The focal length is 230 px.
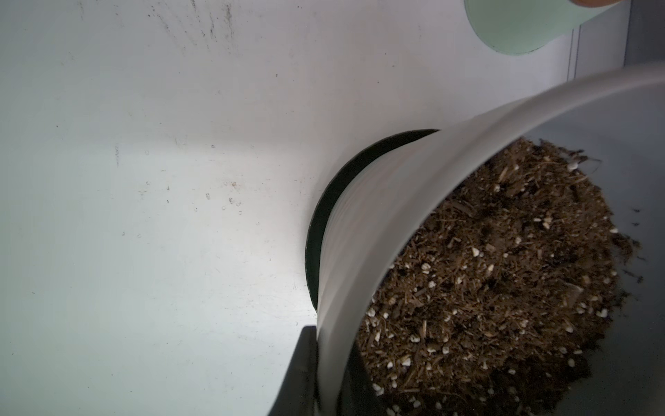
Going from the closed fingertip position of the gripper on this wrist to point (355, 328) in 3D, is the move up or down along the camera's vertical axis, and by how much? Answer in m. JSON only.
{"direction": "up", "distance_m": 0.017}

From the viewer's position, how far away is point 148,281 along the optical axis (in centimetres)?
23.2

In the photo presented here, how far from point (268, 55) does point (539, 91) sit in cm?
26.5

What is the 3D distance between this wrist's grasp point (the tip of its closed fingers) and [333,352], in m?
0.030

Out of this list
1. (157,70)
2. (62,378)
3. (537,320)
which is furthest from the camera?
(62,378)

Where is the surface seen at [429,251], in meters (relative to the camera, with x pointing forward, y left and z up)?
(0.167, -0.072, -0.031)

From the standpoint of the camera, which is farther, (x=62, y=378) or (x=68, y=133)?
(x=62, y=378)

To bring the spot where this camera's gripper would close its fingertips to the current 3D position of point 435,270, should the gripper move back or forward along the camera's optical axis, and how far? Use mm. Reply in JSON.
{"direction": "forward", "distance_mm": 73}

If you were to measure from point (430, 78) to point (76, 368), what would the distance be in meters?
0.449

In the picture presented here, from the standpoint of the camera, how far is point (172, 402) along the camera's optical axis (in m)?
0.249

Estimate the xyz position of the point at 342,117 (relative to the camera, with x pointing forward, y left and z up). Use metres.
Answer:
(0.222, -0.013, 0.078)

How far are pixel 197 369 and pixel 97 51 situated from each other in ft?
0.983

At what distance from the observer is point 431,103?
225 mm

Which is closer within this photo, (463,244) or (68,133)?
(463,244)

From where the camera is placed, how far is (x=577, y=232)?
0.154 m

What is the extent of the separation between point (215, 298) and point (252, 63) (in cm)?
21.7

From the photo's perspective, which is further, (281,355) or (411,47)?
(281,355)

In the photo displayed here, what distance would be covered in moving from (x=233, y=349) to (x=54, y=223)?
0.206 meters

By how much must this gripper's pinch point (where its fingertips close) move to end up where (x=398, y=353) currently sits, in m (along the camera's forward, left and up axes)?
(0.074, -0.051, -0.050)

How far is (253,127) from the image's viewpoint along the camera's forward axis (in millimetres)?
219

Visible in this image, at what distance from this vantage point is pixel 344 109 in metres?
0.222

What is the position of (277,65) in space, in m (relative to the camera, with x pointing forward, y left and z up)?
(0.214, 0.048, 0.121)

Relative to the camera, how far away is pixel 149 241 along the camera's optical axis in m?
0.227

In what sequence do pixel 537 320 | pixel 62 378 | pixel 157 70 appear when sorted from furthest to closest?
pixel 62 378 → pixel 157 70 → pixel 537 320

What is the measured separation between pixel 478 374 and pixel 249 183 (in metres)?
0.234

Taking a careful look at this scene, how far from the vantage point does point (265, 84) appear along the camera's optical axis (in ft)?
0.706

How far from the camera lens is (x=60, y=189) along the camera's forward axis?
217 millimetres
